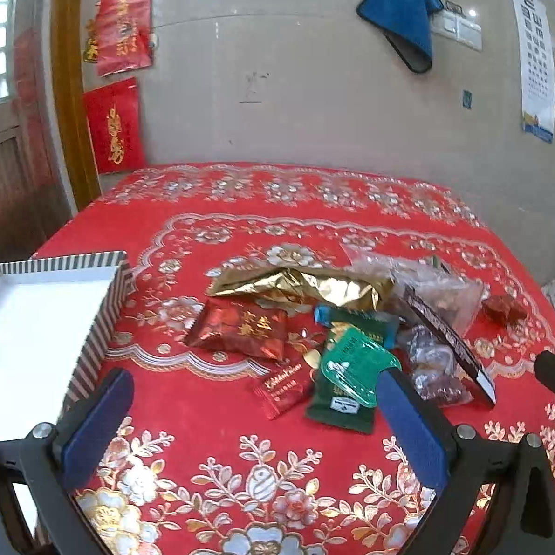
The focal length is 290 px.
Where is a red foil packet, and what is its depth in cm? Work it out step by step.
Position in the image: (227, 325)
Edge pixels: (196, 320), (285, 335)
Span in pixels = √((285 - 196)² + (335 - 320)²) = 90 px
True span ≈ 7.7 cm
Distance = focal length · true span / span in pixels = 290 · 7.7 / 90 = 24.8 cm
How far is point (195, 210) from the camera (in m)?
0.442
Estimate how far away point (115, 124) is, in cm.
60.4
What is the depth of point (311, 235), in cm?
38.5
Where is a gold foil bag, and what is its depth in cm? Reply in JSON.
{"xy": [297, 285], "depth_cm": 24.9}
